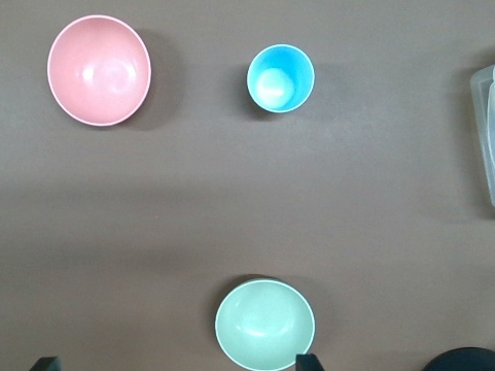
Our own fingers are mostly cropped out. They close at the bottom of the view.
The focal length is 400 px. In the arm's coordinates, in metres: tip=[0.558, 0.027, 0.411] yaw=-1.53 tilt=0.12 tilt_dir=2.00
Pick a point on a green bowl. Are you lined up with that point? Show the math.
Green bowl: at (263, 321)
Spot straight below the gripper: (227, 210)
Offset right in the image ≈ 0.053 m
Offset up in the image ≈ -0.165 m
Image right, in the arm's axes = (cos(yaw), sin(yaw)) = (cos(-1.53), sin(-1.53)) = (0.041, -0.999)
Image up, in the arm's axes = (-sin(yaw), cos(yaw)) = (0.999, 0.041)
Move = offset right * image right + offset up * image up = 0.053 * (0.041, -0.999) + (-0.165) * (0.999, 0.041) = (-0.163, -0.060) m
New position = tip + move = (0.558, 0.027) + (-0.163, -0.060) = (0.395, -0.033) m
Length of the move = sqrt((-0.163)^2 + (-0.060)^2) = 0.174 m
Lined up (within 0.02 m)? 0.174 >= 0.02, so no
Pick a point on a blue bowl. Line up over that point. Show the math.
Blue bowl: at (280, 73)
Spot straight below the gripper: (227, 210)
Offset right in the image ≈ 0.071 m
Offset up in the image ≈ 0.183 m
Image right, in the arm's axes = (cos(yaw), sin(yaw)) = (cos(-1.53), sin(-1.53)) = (0.041, -0.999)
Image up, in the arm's axes = (-sin(yaw), cos(yaw)) = (0.999, 0.041)
Move = offset right * image right + offset up * image up = 0.071 * (0.041, -0.999) + 0.183 * (0.999, 0.041) = (0.186, -0.063) m
New position = tip + move = (0.558, 0.027) + (0.186, -0.063) = (0.744, -0.036) m
Length of the move = sqrt(0.186^2 + (-0.063)^2) = 0.196 m
Already lined up (within 0.02 m)? 0.196 >= 0.02, so no
